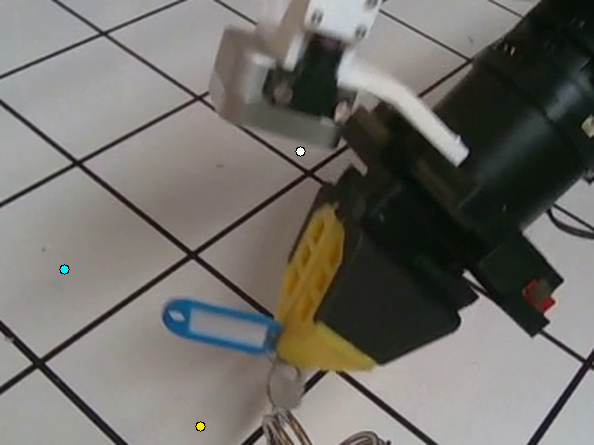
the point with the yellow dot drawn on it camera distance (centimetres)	31.0
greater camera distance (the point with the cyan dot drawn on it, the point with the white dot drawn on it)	point with the white dot drawn on it
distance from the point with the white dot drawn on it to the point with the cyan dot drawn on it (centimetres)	16.8
